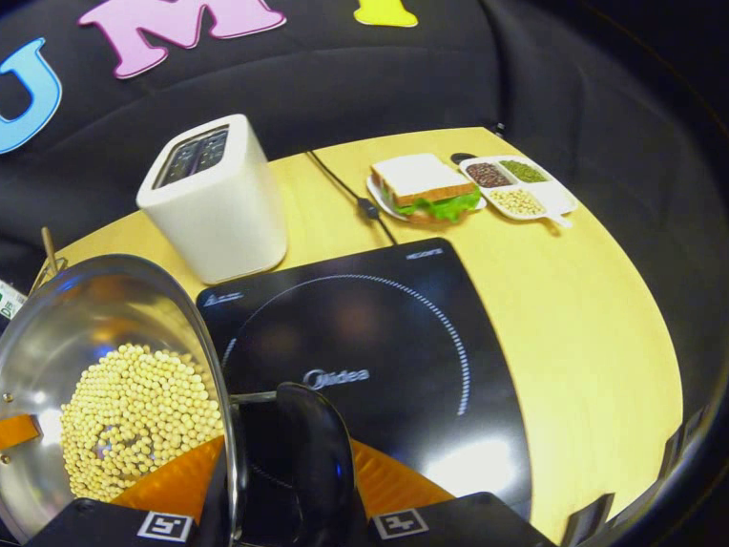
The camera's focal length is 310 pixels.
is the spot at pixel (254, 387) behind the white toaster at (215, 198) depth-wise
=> No.
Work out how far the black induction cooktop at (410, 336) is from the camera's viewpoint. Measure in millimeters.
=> Around 241 mm.
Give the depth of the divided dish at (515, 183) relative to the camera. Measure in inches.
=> Around 16.3 in.
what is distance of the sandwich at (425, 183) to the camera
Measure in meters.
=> Around 0.373 m.
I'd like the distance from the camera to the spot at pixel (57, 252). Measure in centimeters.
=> Around 52.5 cm.
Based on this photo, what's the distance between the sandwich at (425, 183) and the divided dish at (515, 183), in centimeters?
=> Around 16.6 cm.
